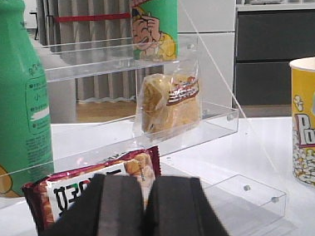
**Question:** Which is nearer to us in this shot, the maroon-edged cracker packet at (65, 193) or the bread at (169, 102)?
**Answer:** The maroon-edged cracker packet

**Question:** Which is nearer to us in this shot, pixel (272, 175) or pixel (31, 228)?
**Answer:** Pixel (31, 228)

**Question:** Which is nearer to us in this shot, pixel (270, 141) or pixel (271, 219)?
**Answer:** Pixel (271, 219)

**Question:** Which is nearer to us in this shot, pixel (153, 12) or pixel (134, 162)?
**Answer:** Pixel (134, 162)

